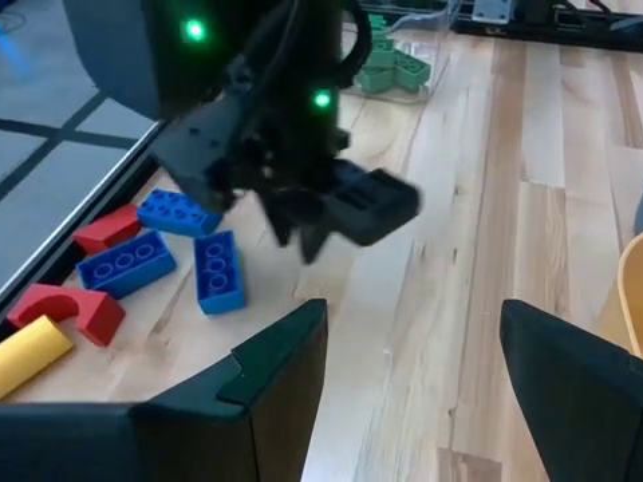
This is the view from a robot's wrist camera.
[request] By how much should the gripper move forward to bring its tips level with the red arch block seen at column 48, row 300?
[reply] 7.1 inches
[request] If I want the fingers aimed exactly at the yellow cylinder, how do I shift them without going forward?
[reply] Left by 9.9 inches and down by 4.5 inches
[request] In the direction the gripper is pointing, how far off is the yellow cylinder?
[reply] 5.5 inches
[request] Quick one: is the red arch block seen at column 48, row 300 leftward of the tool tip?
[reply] Yes
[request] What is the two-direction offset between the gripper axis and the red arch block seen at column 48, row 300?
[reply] Left by 9.8 inches and down by 3.5 inches
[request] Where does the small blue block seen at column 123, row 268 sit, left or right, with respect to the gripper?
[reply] Left
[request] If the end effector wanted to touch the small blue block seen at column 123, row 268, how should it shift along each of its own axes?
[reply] Left by 8.1 inches, down by 3.0 inches and forward by 8.3 inches
